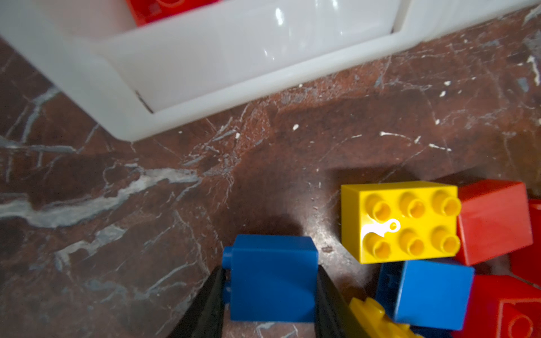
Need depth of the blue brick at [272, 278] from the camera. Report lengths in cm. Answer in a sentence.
The camera is separated from the blue brick at [272, 278] by 8.4 centimetres.
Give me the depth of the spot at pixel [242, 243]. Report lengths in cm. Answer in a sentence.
From where the picture was taken, the spot at pixel [242, 243] is about 8.9 centimetres away.
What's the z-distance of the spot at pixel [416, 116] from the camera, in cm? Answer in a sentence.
The spot at pixel [416, 116] lies at roughly 10.5 centimetres from the camera.
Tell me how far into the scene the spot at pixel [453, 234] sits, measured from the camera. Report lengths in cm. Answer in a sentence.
The range from the camera to the spot at pixel [453, 234] is 9.0 centimetres.
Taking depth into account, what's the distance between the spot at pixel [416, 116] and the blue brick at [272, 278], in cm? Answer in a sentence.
The segment joining the spot at pixel [416, 116] and the blue brick at [272, 278] has a length of 11.0 centimetres.
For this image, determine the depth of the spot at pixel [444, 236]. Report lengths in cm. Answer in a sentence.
The spot at pixel [444, 236] lies at roughly 8.6 centimetres from the camera.
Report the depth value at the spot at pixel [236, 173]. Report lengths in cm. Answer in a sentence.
The spot at pixel [236, 173] sits 10.0 centimetres from the camera.
